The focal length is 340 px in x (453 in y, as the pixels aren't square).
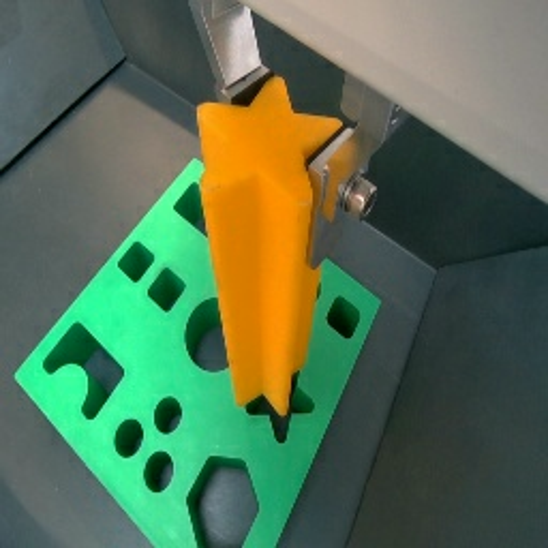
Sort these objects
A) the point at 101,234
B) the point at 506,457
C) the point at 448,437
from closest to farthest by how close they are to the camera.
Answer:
the point at 506,457, the point at 448,437, the point at 101,234

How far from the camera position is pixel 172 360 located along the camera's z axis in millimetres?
285

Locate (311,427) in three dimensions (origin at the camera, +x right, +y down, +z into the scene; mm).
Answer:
(35, 93, 270)

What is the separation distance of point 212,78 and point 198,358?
27.3cm

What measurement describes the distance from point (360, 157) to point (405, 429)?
9.86 inches

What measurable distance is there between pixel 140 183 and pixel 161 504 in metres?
0.288

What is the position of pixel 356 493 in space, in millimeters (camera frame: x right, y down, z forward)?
(80, 148, 298)

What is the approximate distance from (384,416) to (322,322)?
9.8cm

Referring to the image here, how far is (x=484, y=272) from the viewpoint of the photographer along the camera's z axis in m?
0.340

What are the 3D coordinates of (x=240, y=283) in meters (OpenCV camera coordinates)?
(-0.011, 0.003, 0.143)

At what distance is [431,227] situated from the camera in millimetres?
369

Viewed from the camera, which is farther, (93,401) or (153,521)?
(93,401)

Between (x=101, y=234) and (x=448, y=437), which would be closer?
(x=448, y=437)

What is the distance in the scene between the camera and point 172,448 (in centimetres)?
25.8

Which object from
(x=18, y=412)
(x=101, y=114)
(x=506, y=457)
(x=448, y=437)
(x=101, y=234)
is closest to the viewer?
(x=506, y=457)

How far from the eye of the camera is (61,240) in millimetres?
381

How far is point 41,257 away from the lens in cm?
37.2

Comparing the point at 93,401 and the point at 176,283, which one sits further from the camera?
the point at 176,283

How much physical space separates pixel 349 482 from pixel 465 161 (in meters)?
0.252

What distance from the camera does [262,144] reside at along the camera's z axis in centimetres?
12.0

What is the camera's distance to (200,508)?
286 millimetres

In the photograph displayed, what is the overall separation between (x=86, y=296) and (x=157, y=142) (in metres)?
0.206

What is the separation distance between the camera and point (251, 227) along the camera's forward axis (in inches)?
4.96
